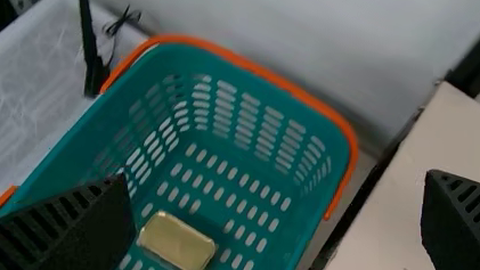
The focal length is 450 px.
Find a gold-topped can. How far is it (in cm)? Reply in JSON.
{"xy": [177, 244], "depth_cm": 56.0}
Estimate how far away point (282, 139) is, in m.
0.586
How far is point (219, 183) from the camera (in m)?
0.636
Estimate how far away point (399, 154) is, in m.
0.470
